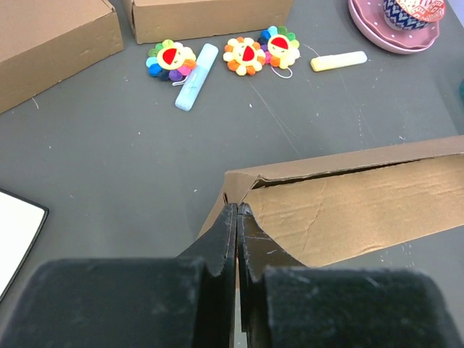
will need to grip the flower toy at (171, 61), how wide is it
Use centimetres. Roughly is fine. 7cm.
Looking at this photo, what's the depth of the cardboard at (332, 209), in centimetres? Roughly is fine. 19cm.
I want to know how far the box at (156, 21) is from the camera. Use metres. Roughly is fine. 0.39m.
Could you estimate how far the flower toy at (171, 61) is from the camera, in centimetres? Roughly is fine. 40cm.
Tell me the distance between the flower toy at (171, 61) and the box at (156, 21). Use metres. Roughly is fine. 0.06m.
